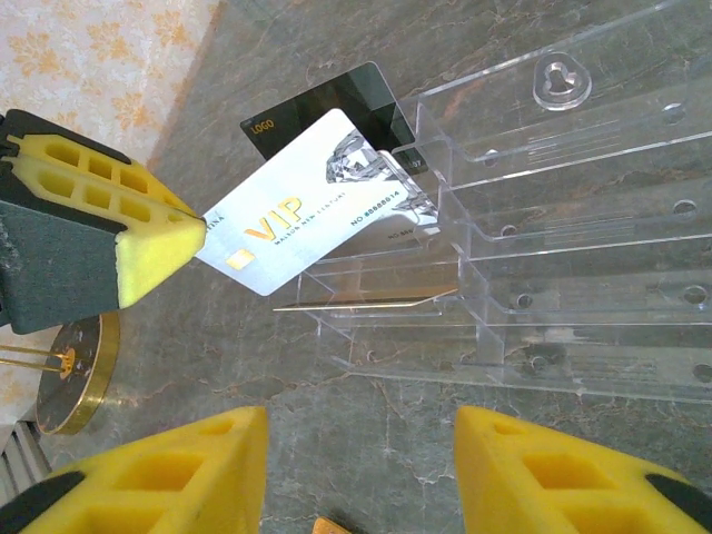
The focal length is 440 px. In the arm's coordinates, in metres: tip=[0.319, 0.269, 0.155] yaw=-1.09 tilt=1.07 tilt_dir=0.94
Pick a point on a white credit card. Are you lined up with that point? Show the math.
White credit card: at (309, 219)
Spot straight below the gripper: (555, 450)
Error right in the picture ≈ -0.054 m
Error up in the picture ≈ 0.089 m
Picture right, in the arm's axes = (cos(yaw), sin(yaw)) = (cos(-1.09), sin(-1.09)) = (0.462, -0.887)
Picture up, in the arm's axes = (-sin(yaw), cos(yaw)) = (0.887, 0.462)
Move = error right × picture right + error up × picture up = -0.054 × (0.462, -0.887) + 0.089 × (0.887, 0.462) = (0.054, 0.089) m
Target = tip + move = (0.319, 0.269) + (0.054, 0.089) = (0.373, 0.358) m
Distance to move = √(0.054² + 0.089²) = 0.104 m
Lined up (within 0.02 m)? 0.104 ≥ 0.02, so no
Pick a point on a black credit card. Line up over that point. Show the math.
Black credit card: at (334, 98)
Spot straight below the gripper: (555, 450)
Error right in the picture ≈ -0.032 m
Error up in the picture ≈ 0.136 m
Picture right, in the arm's axes = (cos(yaw), sin(yaw)) = (cos(-1.09), sin(-1.09)) = (0.462, -0.887)
Picture up, in the arm's axes = (-sin(yaw), cos(yaw)) = (0.887, 0.462)
Move = error right × picture right + error up × picture up = -0.032 × (0.462, -0.887) + 0.136 × (0.887, 0.462) = (0.106, 0.091) m
Target = tip + move = (0.319, 0.269) + (0.106, 0.091) = (0.425, 0.360) m
Distance to move = √(0.106² + 0.091²) = 0.140 m
Already lined up (within 0.02 m)? 0.140 ≥ 0.02, so no
